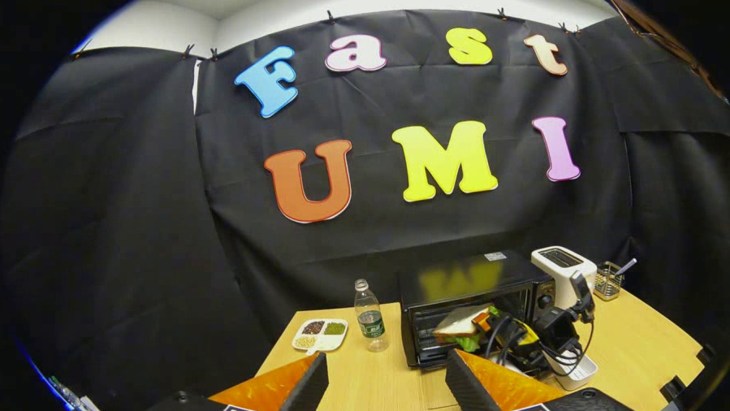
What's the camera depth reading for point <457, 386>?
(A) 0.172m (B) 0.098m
B

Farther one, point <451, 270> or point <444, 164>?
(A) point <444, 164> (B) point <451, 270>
A

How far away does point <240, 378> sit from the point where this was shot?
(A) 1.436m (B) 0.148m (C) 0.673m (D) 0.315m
C

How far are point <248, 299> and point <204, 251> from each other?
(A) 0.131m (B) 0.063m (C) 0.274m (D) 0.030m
C

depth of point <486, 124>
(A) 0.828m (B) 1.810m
A

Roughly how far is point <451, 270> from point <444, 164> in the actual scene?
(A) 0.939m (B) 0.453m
B

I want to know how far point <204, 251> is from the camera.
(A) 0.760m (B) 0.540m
A

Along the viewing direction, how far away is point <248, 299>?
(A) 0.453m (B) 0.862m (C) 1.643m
B

